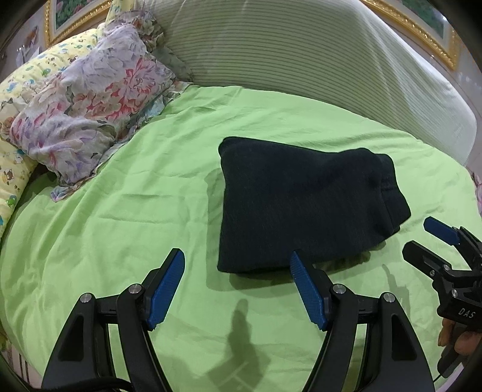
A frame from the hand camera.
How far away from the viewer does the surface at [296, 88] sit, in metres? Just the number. 0.400
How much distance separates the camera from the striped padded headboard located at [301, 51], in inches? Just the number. 12.4
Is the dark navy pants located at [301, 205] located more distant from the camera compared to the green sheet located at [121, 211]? no
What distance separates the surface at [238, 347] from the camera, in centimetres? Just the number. 15.2
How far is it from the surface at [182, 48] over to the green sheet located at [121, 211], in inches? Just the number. 17.4
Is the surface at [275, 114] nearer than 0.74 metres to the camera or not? yes
